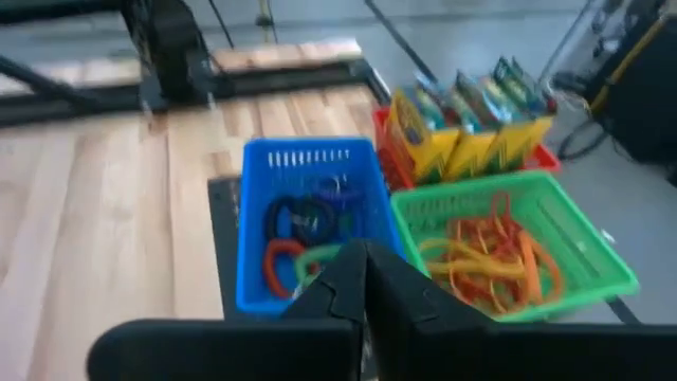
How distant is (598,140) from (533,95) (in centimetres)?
192.7

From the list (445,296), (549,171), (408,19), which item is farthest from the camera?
(408,19)

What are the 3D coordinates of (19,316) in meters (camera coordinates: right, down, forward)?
(-0.346, 0.136, 0.372)

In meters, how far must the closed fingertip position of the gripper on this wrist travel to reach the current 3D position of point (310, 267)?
0.161

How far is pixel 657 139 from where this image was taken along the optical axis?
70.90 inches

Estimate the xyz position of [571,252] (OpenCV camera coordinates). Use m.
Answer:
(0.194, 0.049, 0.279)

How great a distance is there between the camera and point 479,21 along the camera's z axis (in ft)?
9.778

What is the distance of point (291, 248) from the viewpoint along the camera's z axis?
0.277m

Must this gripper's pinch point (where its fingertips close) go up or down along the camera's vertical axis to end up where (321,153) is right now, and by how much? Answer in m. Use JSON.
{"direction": "up", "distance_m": 0.054}

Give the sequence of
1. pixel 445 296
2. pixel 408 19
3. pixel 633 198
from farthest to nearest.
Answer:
pixel 408 19 > pixel 633 198 > pixel 445 296

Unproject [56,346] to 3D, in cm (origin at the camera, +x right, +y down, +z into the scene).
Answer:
(-29.3, 16.2, 35.7)

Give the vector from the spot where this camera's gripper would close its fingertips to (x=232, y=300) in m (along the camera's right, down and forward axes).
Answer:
(-0.091, 0.065, 0.157)

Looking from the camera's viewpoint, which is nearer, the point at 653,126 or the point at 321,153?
the point at 321,153

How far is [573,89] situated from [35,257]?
2.856 metres

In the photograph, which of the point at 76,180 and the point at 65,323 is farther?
the point at 76,180

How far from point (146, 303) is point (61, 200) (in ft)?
0.703

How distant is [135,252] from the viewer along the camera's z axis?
431mm

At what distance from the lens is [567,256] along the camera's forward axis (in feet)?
0.927

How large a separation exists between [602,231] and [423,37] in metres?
1.871

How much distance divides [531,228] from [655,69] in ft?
7.007

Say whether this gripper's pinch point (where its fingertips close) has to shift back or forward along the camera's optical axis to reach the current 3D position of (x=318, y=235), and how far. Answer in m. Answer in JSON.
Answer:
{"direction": "forward", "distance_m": 0.172}

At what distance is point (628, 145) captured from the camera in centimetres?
193.0

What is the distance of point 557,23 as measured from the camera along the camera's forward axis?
3.072 m

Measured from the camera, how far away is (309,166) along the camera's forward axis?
0.320m

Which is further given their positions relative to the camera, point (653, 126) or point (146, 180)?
point (653, 126)

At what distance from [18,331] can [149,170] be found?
0.245m

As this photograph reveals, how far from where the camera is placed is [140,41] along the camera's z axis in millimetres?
528
